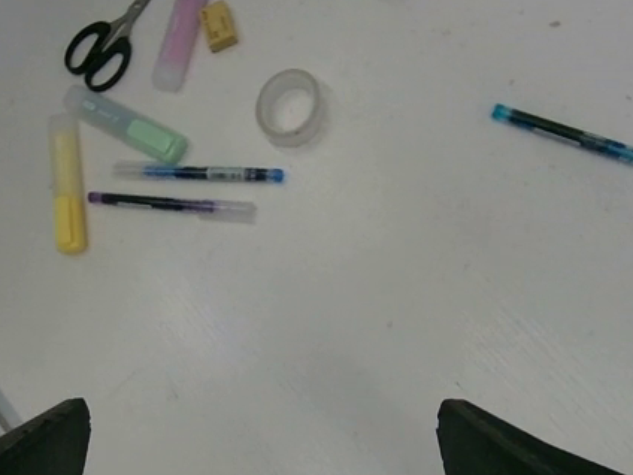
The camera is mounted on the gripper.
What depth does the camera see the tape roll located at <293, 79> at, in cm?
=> 43.3
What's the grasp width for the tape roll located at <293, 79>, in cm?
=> 5.0
